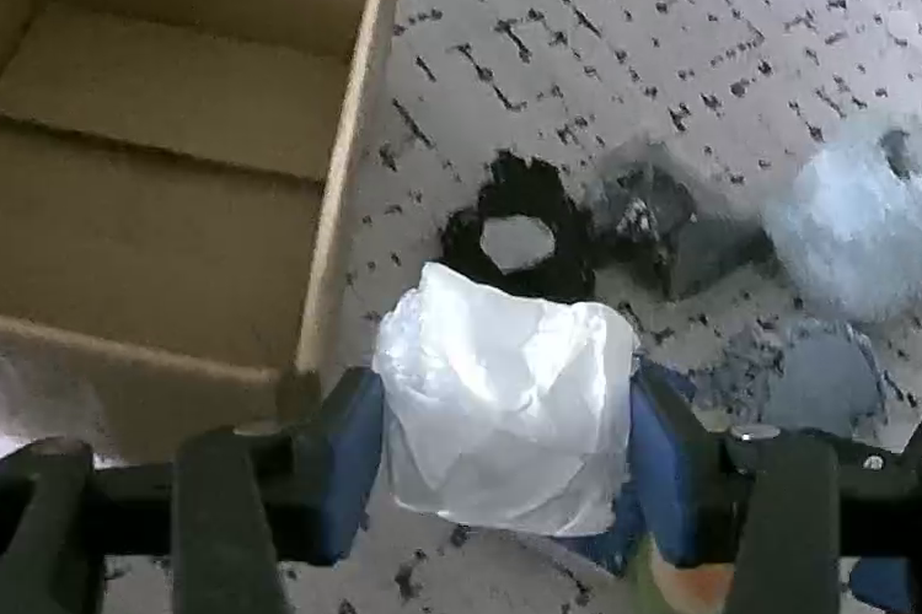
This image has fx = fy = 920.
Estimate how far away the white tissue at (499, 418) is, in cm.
14.3
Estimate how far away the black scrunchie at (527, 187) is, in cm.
35.2
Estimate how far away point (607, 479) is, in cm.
13.0
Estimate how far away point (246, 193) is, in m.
0.33
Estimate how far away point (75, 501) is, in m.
0.08
